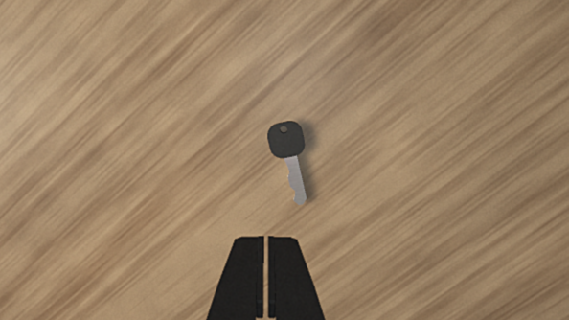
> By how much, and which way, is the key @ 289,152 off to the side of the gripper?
right: 1.3 cm
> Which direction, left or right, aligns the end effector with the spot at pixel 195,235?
left
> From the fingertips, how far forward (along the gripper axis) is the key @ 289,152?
8.8 cm
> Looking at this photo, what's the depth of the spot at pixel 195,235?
21.2 cm
